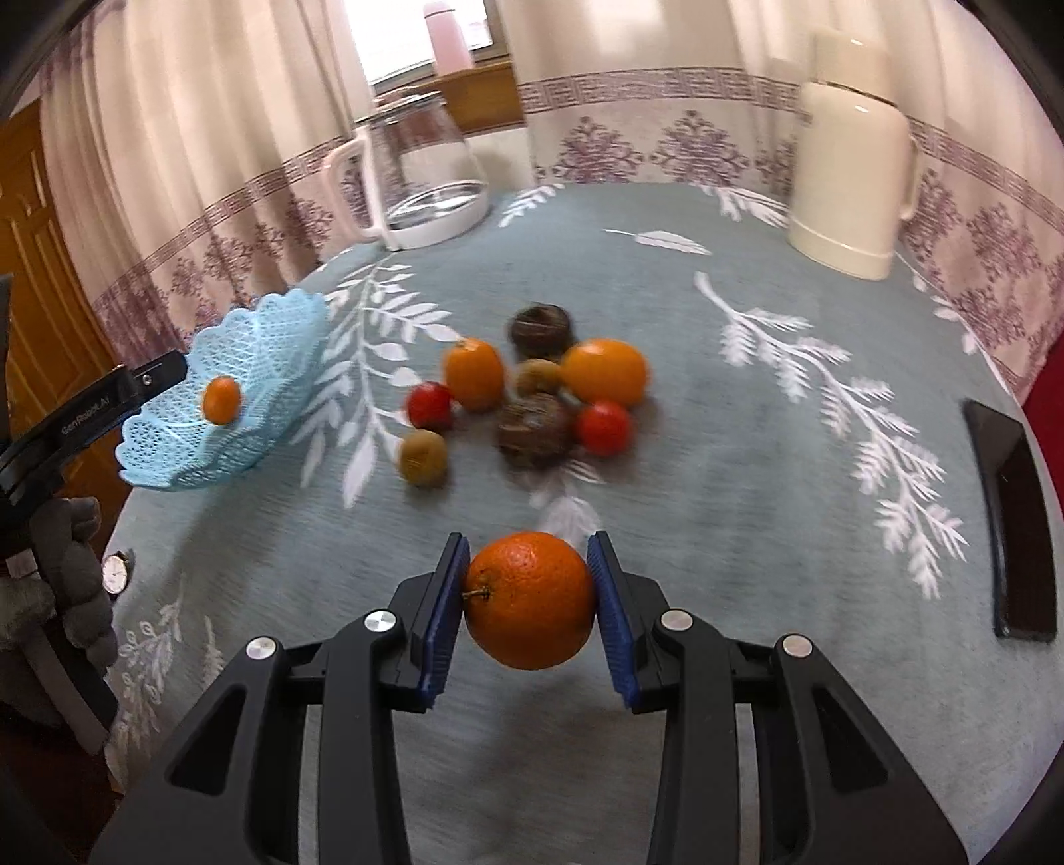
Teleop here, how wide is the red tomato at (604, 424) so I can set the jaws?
2.5 cm
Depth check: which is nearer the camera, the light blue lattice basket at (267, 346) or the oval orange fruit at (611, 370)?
the oval orange fruit
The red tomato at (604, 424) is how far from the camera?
18.3 cm
